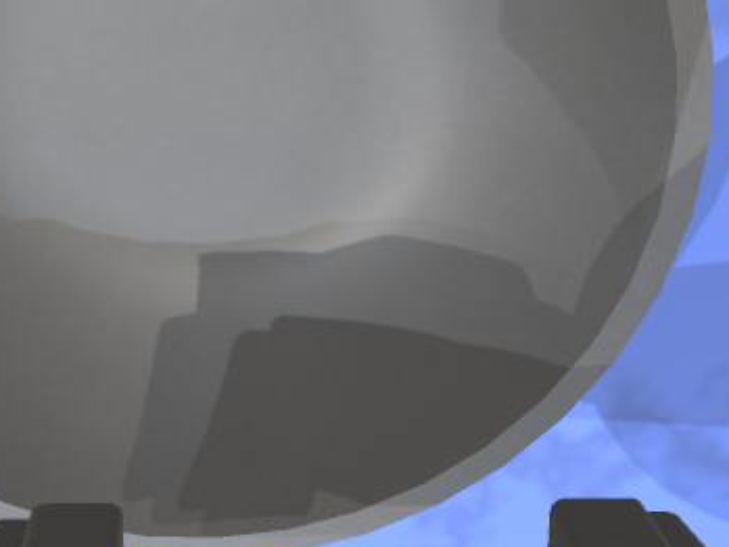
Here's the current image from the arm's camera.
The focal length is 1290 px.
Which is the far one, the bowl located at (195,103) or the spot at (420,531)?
the spot at (420,531)
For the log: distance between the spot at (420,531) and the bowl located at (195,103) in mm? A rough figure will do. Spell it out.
sixty-six millimetres
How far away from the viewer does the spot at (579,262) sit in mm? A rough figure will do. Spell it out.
one hundred twenty-six millimetres
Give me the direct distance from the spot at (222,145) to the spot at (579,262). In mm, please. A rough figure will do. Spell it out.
thirty-seven millimetres
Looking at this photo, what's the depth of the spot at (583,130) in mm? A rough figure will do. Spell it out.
one hundred twenty-four millimetres
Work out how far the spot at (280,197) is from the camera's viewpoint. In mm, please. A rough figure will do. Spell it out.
one hundred thirty-six millimetres
